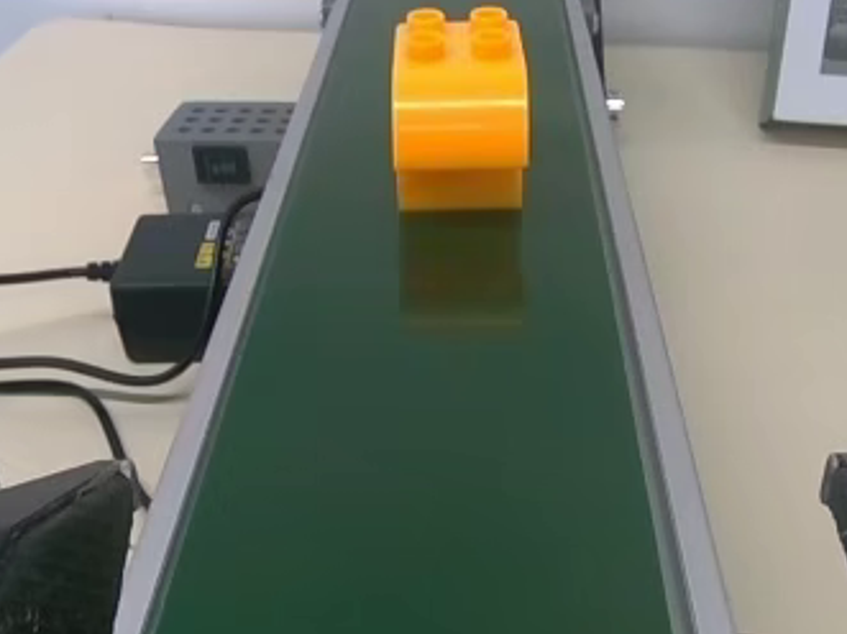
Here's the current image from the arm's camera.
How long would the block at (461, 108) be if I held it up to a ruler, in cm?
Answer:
5.1 cm
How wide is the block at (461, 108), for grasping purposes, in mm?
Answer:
32 mm
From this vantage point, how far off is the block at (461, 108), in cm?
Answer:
23.8 cm
